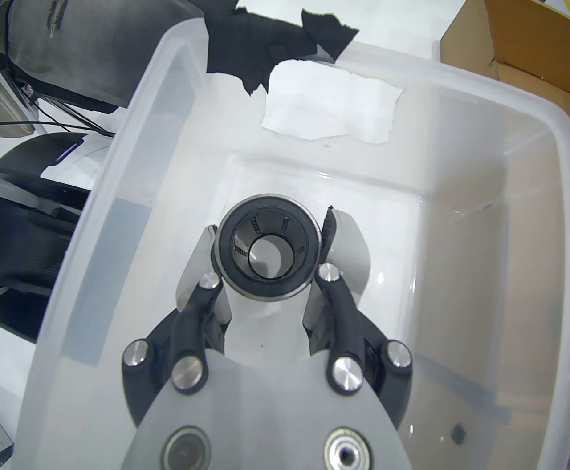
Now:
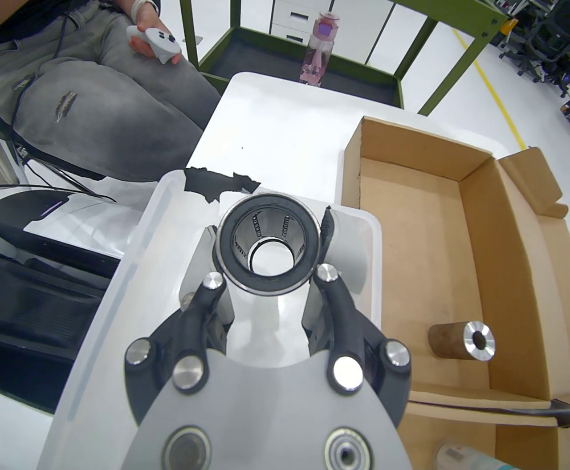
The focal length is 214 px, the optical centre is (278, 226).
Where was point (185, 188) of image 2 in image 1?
[208, 67]
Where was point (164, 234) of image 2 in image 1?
[184, 163]
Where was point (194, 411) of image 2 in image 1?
on the gripper
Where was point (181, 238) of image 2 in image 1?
[208, 168]
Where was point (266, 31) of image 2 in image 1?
out of view
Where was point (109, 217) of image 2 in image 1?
hidden
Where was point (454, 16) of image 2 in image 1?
out of view
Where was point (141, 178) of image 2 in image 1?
hidden
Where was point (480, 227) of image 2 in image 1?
out of view
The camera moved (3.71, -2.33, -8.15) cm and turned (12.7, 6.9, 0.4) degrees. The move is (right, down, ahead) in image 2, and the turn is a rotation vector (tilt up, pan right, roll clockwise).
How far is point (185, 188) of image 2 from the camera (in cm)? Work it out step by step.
Match in image 1: (208, 67)
Lens distortion: too large to triangulate
Depth by eye: about 20.1 cm
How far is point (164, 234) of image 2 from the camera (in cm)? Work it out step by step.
Match in image 1: (184, 163)
Lens distortion: small
Corrected for the turn = (184, 163) rotated by (-12.7, -6.9, -0.4) degrees = (156, 211)
Disparity in y = 211 - 234 = -23 px
Pixels from centre = 211 - 226 = -15 px
Depth = (focal length * move down - pixels from centre * move ahead) / disparity = (214 * (-2.33) - (-15) * (-8.15)) / (-23) = (-498.62 - 122.25) / (-23) = -620.87 / (-23) = 27.0 cm
